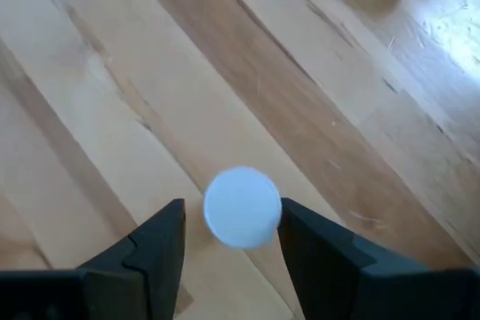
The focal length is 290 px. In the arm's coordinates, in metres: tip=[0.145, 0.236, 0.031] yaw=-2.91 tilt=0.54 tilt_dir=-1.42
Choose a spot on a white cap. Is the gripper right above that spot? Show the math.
White cap: pixel (243, 201)
Going straight down, the gripper lands at: (236, 209)
Gap right in the picture ≈ 0.000 m
Gap up in the picture ≈ 0.002 m
Picture right, in the arm's axes = (cos(yaw), sin(yaw)) = (cos(-2.91), sin(-2.91)) = (-0.973, -0.230)
Picture up, in the arm's axes = (-sin(yaw), cos(yaw)) = (0.230, -0.973)
Move = gap right × picture right + gap up × picture up = 0.000 × (-0.973, -0.230) + 0.002 × (0.230, -0.973) = (0.000, -0.002) m
Goal = tip + move = (0.145, 0.236) + (0.000, -0.002) = (0.145, 0.234) m
Distance to move = √(0.000² + (-0.002)²) = 0.002 m
Lined up (within 0.02 m)? 0.002 < 0.02, so yes
